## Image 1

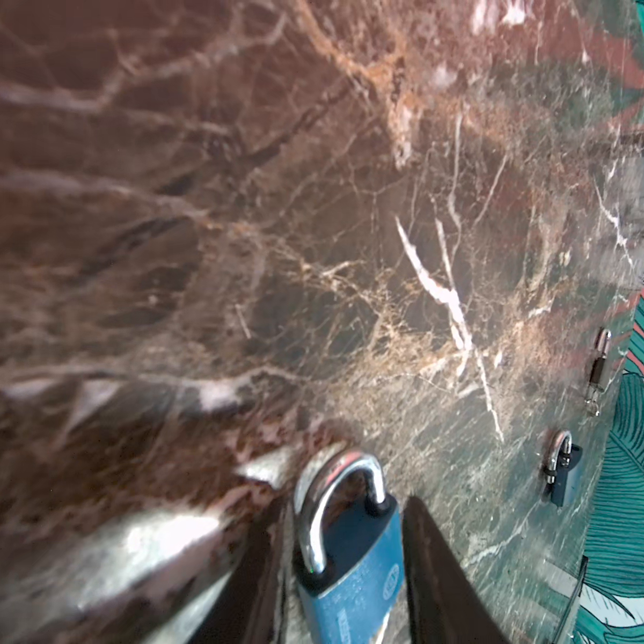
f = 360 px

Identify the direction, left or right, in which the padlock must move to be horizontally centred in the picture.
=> left
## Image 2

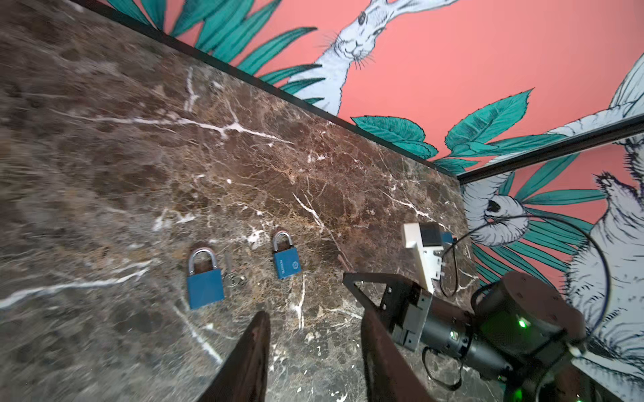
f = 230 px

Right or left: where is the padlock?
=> left
